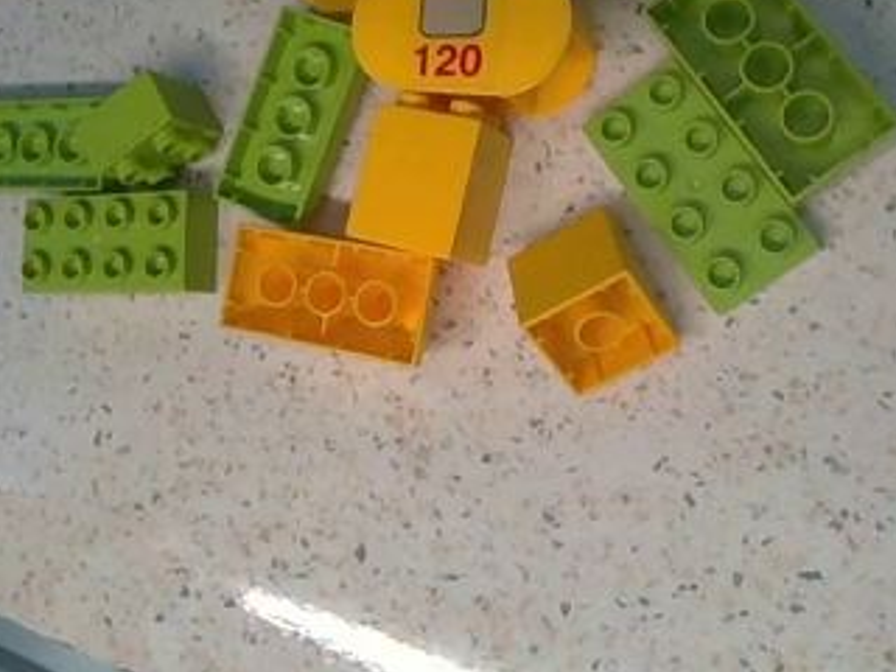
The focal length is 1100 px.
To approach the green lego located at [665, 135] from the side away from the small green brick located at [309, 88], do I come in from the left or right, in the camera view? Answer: right
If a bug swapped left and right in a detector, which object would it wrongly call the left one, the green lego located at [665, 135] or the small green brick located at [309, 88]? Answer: the green lego
